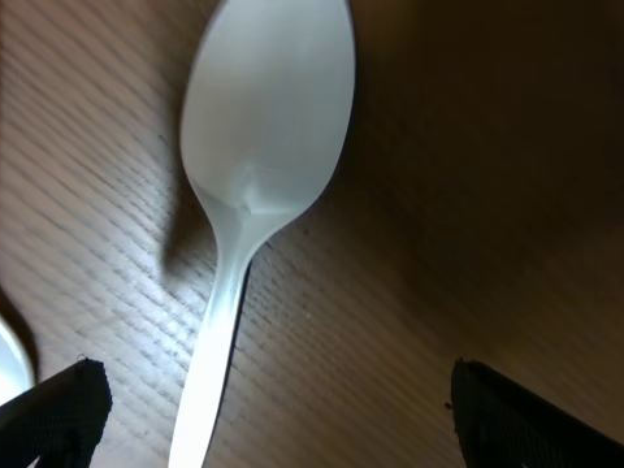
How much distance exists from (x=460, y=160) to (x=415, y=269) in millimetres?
30

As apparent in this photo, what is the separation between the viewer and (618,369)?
0.127 metres

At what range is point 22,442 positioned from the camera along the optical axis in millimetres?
63

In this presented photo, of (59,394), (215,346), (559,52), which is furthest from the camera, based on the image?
(215,346)

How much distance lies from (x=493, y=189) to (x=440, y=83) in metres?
0.029

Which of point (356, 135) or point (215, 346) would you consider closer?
point (356, 135)

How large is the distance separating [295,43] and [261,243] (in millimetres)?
48

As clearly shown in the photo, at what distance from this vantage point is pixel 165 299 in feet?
0.380

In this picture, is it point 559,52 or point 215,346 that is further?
point 215,346

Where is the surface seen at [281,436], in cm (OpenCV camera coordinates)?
(-1.0, 6.6, 13.6)

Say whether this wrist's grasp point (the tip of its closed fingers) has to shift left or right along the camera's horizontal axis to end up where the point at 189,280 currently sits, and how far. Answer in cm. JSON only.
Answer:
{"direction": "left", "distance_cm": 2.5}

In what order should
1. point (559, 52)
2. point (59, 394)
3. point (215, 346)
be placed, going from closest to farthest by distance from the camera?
point (59, 394) < point (559, 52) < point (215, 346)

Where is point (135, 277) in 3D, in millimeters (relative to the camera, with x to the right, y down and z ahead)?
(-49, 12, 113)

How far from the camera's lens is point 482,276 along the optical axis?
115mm

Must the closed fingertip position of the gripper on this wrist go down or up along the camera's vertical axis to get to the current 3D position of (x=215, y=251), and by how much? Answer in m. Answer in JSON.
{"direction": "up", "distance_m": 0.029}

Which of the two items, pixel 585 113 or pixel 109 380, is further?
pixel 109 380

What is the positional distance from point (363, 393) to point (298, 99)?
8.8 centimetres

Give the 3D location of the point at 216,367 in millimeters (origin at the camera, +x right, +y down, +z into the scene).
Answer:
(-29, 40, 124)

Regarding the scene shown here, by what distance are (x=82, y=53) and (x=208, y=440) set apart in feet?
0.389

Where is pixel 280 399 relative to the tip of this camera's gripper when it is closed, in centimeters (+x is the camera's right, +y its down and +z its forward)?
(-0.1, 1.7, 3.5)

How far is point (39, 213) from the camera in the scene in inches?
4.14

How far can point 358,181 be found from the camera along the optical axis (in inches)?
4.12

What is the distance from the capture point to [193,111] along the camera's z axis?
9.7 centimetres

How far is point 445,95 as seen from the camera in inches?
3.86

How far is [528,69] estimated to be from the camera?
9.6cm

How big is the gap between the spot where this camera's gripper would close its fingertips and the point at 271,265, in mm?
31
